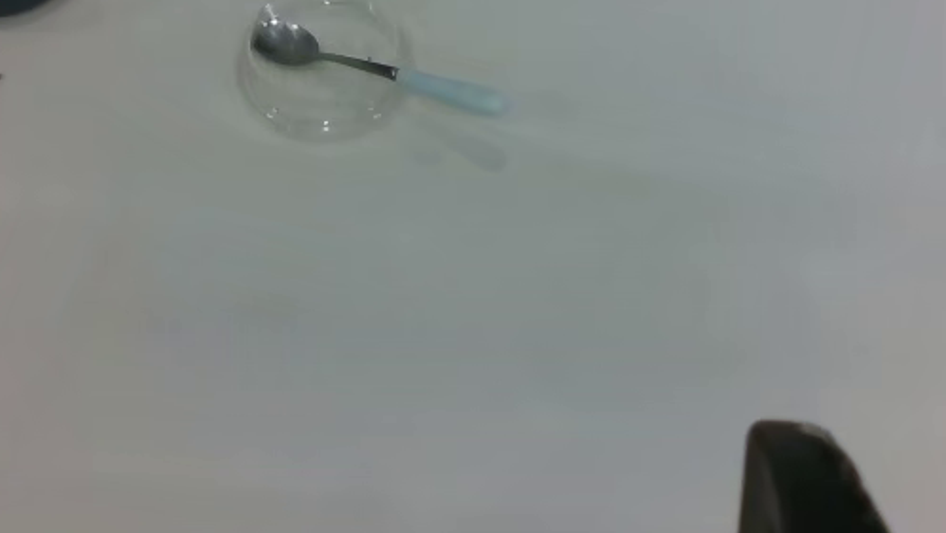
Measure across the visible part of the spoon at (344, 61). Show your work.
Actual size ≈ 12.7 cm
Edges: (254, 28), (490, 115)
Apparent size = √((490 - 254)² + (115 - 28)²) = 252 px
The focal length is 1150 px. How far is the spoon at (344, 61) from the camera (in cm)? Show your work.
Depth = focal length · actual size / apparent size = 1150 · 12.7 / 252 = 58.0 cm
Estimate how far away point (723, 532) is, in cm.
45.8
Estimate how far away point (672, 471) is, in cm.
47.1
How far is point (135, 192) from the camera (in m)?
0.534
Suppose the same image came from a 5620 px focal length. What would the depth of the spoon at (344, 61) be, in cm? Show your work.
Depth = focal length · actual size / apparent size = 5620 · 12.7 / 252 = 283.2 cm
